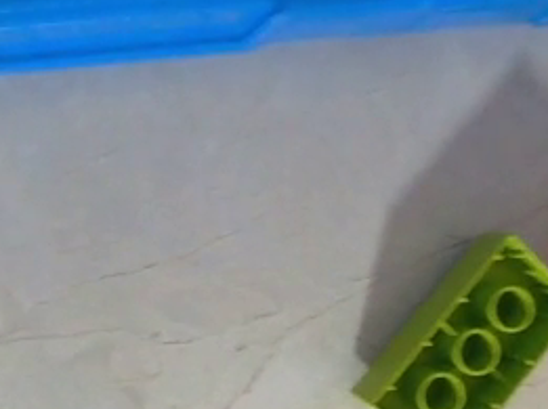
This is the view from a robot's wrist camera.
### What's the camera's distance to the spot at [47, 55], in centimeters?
20.7 centimeters

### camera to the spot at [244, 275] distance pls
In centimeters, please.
24.3 centimeters

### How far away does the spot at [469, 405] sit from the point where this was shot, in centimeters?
23.5 centimeters

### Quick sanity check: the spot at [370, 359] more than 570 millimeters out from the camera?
no

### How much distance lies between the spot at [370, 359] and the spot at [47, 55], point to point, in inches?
5.0 inches

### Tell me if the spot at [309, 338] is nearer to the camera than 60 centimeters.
yes

